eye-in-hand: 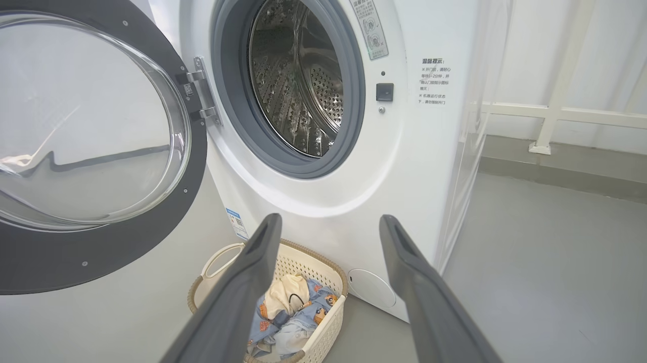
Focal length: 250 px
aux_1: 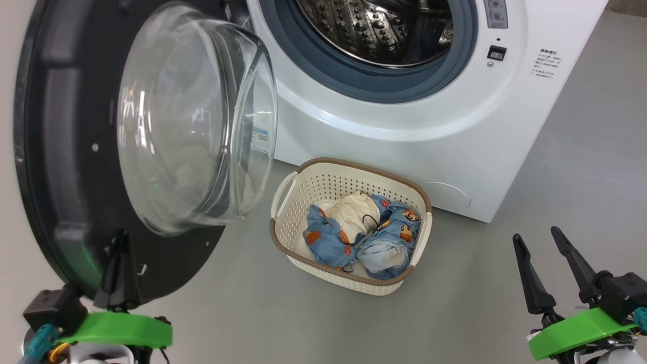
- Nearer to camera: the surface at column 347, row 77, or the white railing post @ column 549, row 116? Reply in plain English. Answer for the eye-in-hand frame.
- Between the surface at column 347, row 77 and the white railing post @ column 549, row 116, the one closer to the camera is the surface at column 347, row 77.
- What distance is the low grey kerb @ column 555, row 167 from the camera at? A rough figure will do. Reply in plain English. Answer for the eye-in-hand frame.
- From the lens, the low grey kerb @ column 555, row 167 is about 85 centimetres away.
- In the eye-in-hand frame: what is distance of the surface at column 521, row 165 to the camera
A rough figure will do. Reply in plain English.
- The surface at column 521, row 165 is at a depth of 91 centimetres.
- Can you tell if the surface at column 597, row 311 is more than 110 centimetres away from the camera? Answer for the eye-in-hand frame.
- no
